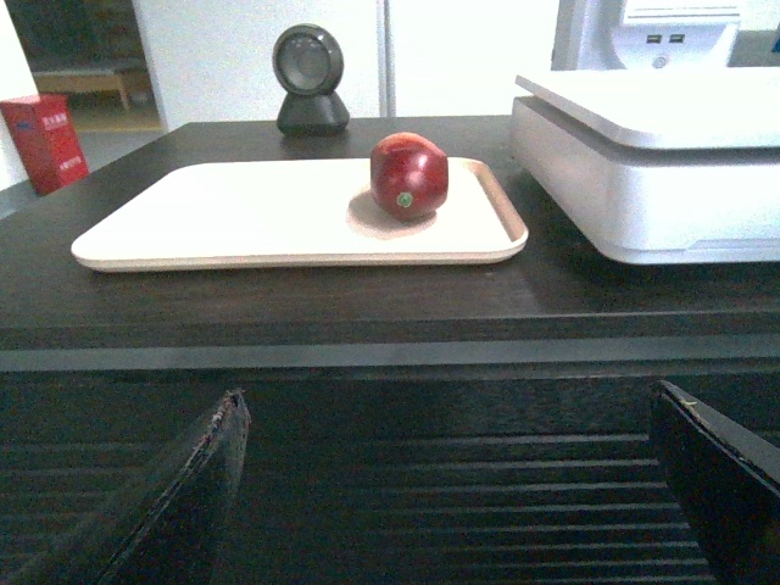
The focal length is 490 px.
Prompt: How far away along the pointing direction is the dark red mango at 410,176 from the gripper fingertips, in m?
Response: Close to 0.273 meters.

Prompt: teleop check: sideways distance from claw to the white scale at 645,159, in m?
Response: Best guess: 0.120 meters to the right.

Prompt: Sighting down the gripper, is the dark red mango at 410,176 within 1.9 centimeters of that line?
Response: no

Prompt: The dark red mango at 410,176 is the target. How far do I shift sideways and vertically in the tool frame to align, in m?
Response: It's 0.001 meters to the left and 0.030 meters down.

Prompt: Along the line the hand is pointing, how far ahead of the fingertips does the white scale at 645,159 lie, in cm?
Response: I'd say 18.5 centimeters.

